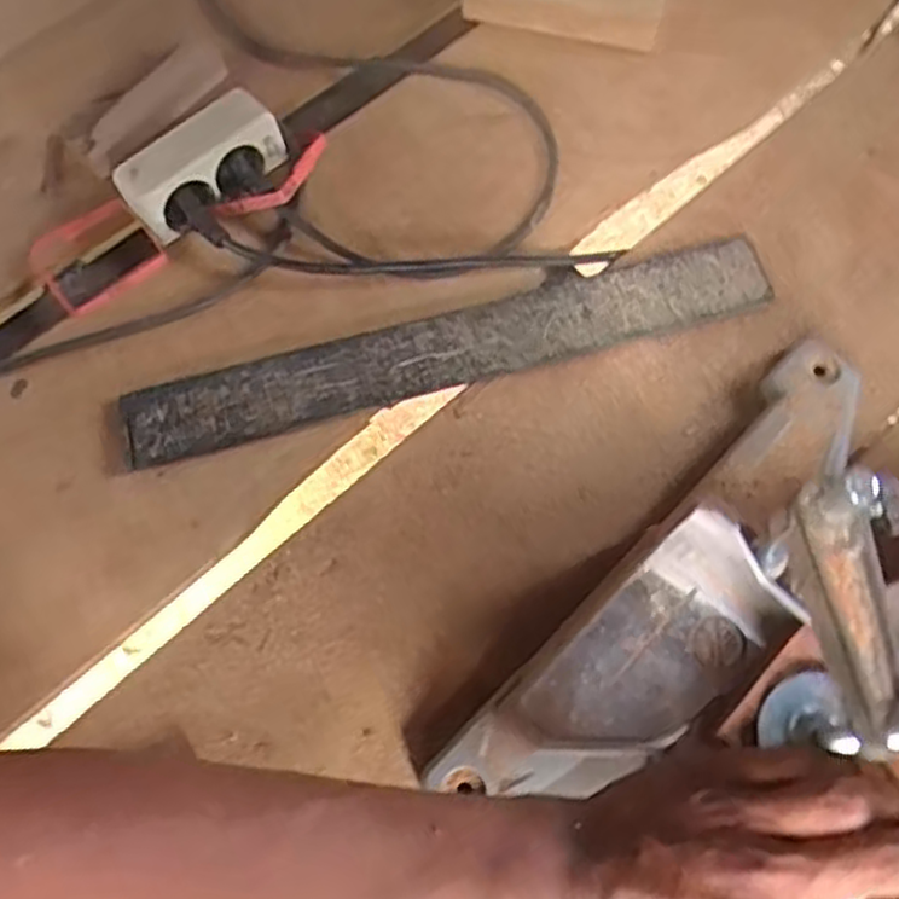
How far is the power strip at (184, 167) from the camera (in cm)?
56.8
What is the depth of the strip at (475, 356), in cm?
54.5
